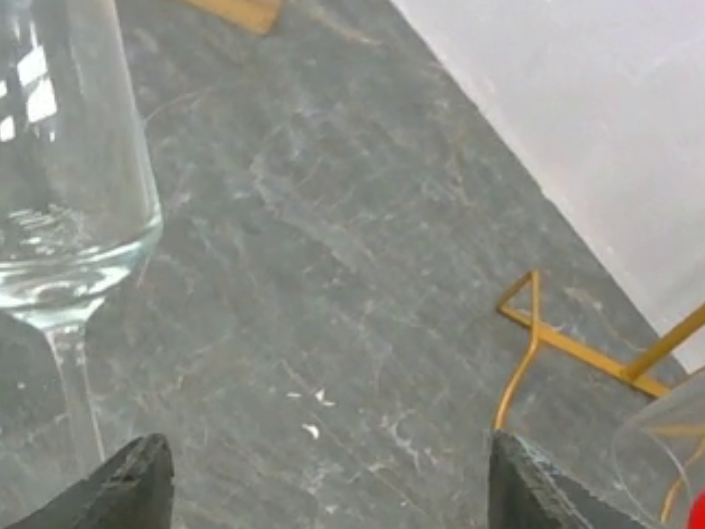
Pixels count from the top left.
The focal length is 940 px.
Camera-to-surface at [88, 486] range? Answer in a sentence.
Measured from the camera, the surface at [88, 486] is 11.4 cm away.
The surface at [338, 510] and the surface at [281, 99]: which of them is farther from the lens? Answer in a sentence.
Depth comparison of the surface at [338, 510] and the surface at [281, 99]: the farther is the surface at [281, 99].
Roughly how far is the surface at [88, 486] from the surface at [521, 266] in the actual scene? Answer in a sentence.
The distance of the surface at [88, 486] from the surface at [521, 266] is about 60.7 cm.
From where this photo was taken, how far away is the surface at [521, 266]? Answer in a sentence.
The surface at [521, 266] has a depth from the camera of 70.0 cm.
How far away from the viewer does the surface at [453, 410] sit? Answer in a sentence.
The camera sees the surface at [453, 410] at a depth of 57.0 cm.
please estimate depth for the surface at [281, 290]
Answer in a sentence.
The range from the camera to the surface at [281, 290] is 55.7 cm.
